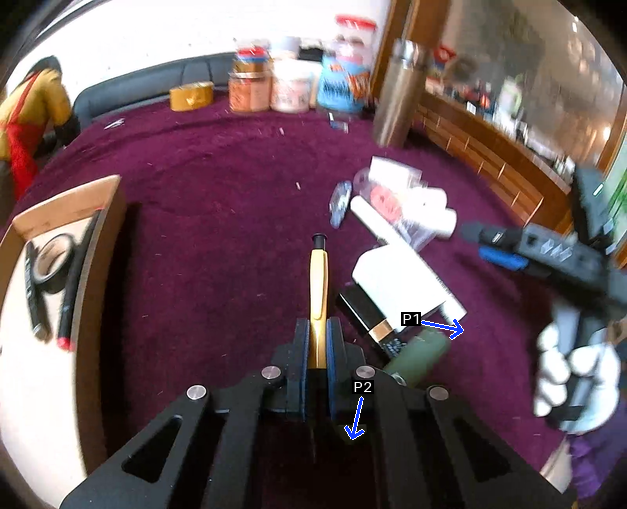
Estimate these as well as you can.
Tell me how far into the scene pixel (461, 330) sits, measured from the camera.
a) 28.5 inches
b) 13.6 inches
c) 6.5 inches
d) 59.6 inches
c
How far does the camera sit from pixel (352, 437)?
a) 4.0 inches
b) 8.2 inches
a
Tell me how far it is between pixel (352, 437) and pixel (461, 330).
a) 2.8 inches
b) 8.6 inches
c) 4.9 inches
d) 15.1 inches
c
